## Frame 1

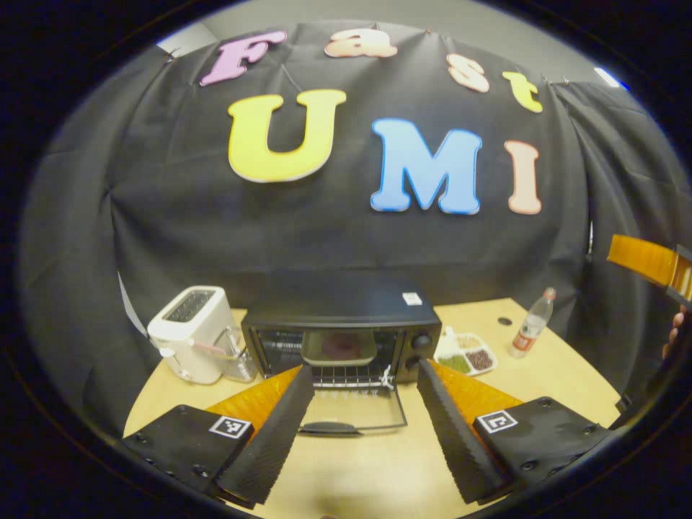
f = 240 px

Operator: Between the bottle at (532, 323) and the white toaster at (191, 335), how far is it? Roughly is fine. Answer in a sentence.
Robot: Going straight from the white toaster at (191, 335) to the bottle at (532, 323) covers 30 inches.
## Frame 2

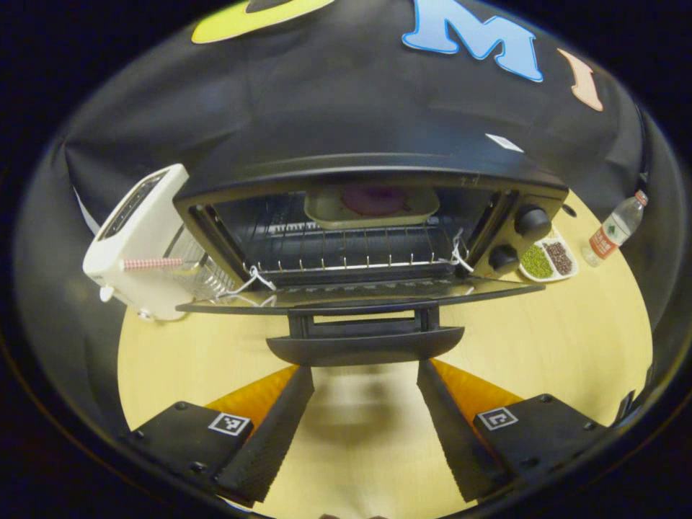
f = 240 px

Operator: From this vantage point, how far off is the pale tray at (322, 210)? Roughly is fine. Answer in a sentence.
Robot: Looking through the camera, the pale tray at (322, 210) is about 11 inches away.
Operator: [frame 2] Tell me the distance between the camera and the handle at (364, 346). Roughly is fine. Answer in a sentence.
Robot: The range from the camera to the handle at (364, 346) is 4 inches.
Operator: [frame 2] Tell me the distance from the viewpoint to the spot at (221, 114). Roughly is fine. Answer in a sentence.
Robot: From the lens, the spot at (221, 114) is about 14 inches away.
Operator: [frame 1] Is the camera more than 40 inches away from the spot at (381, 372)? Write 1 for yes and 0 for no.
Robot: 0
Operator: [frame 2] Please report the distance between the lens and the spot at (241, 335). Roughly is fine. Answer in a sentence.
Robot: The z-distance from the camera to the spot at (241, 335) is 10 inches.
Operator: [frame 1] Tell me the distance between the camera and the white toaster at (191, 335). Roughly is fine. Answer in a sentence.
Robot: The distance between the camera and the white toaster at (191, 335) comes out to 14 inches.
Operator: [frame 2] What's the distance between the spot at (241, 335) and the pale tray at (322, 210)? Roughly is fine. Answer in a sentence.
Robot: distance from the spot at (241, 335) to the pale tray at (322, 210) is roughly 8 inches
